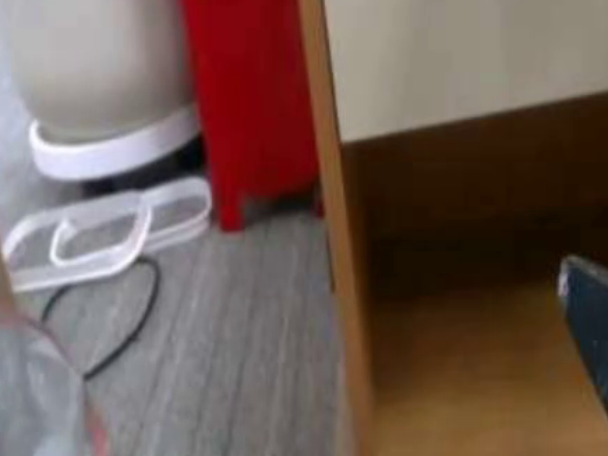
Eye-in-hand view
Prompt: How far off is the surface at (x=424, y=382) from the surface at (x=354, y=50), in cm?
Response: 26.1 cm

Prompt: The surface at (x=250, y=409): how much farther than the surface at (x=518, y=435), in cm?
Response: 18.3 cm

Prompt: If I'm looking through this camera, how far away is the surface at (x=354, y=50), in cm?
Response: 38.2 cm

Prompt: Check if the surface at (x=36, y=389) is closer to camera than the surface at (x=321, y=216). Return a boolean.
Response: true

Prompt: At what distance from the camera does the surface at (x=424, y=382) appear, in cm?
Response: 57.0 cm

